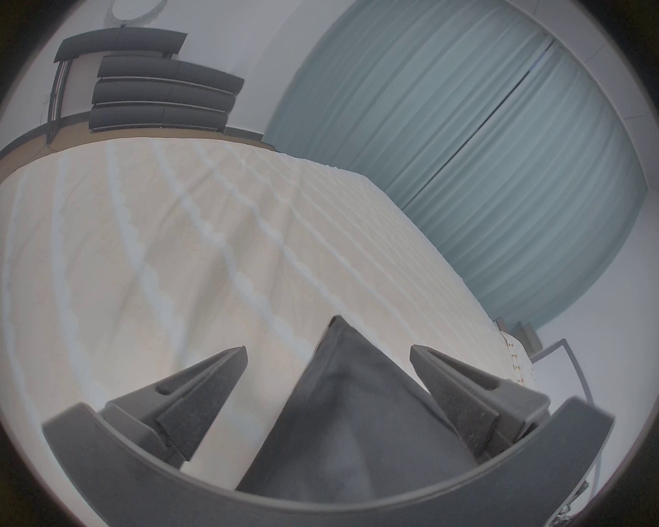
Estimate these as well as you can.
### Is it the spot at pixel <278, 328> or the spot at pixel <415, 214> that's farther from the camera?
the spot at pixel <415, 214>

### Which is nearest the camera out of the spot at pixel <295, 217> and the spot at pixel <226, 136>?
the spot at pixel <295, 217>

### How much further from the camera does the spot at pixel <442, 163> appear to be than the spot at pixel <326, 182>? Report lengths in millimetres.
around 535 millimeters

